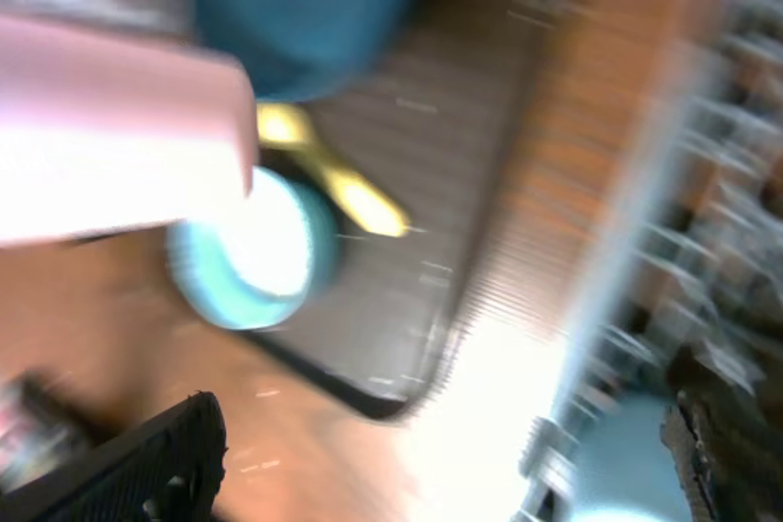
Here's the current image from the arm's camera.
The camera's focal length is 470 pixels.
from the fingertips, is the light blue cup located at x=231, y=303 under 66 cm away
yes
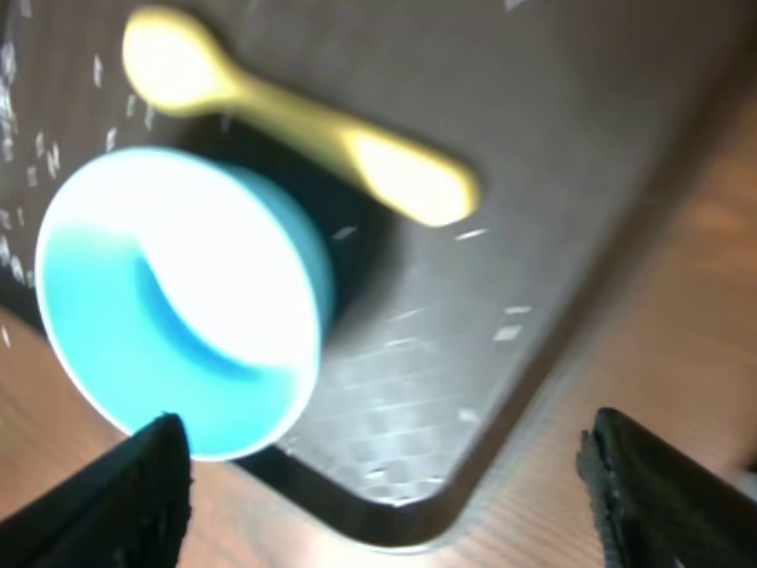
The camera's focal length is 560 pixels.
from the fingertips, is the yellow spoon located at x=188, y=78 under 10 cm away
no
